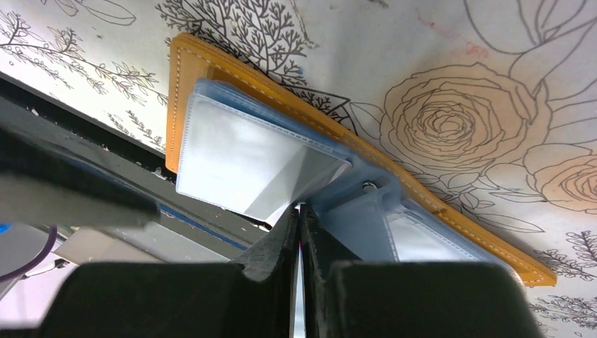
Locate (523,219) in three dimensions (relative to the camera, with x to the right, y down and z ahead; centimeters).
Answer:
(7.4, 1.6, 10.1)

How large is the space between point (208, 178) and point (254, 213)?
33 mm

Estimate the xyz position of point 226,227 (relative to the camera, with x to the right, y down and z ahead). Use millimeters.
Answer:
(-58, 42, 234)

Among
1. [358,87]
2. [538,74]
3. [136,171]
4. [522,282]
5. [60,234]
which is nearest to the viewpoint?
[538,74]

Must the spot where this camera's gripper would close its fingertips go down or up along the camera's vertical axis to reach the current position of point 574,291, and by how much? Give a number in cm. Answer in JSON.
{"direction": "down", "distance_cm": 3.1}

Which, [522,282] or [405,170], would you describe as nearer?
[405,170]

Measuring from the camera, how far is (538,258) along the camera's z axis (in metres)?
0.12

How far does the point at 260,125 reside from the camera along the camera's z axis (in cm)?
10.0

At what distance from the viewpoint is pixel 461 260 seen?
0.389 ft

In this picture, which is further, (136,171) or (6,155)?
(136,171)

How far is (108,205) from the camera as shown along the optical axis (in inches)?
3.42

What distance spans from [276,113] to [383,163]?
0.128 feet

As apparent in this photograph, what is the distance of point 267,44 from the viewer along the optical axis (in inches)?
3.29

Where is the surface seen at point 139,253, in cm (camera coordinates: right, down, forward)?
(-28.2, 14.0, 52.5)

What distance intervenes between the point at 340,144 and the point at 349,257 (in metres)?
0.04

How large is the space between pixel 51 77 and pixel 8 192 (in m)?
0.10

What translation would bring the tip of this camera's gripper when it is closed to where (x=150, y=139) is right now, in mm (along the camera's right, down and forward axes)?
(-79, -36, 11)

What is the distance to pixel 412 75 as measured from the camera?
2.95 inches

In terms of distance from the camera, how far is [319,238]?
0.329ft

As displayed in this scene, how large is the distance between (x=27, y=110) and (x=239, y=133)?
0.18 m

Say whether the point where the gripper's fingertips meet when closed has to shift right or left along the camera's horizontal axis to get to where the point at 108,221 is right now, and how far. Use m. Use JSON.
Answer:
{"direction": "left", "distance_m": 0.060}

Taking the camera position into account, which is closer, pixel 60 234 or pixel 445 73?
pixel 445 73

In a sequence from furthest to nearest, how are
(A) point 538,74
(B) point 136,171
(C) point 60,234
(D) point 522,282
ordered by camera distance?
(C) point 60,234 → (B) point 136,171 → (D) point 522,282 → (A) point 538,74

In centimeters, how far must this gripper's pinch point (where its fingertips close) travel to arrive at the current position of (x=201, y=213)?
10.9

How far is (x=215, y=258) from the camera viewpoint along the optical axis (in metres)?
0.33

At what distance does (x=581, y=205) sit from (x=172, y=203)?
0.23 m

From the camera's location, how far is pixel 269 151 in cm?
11.1
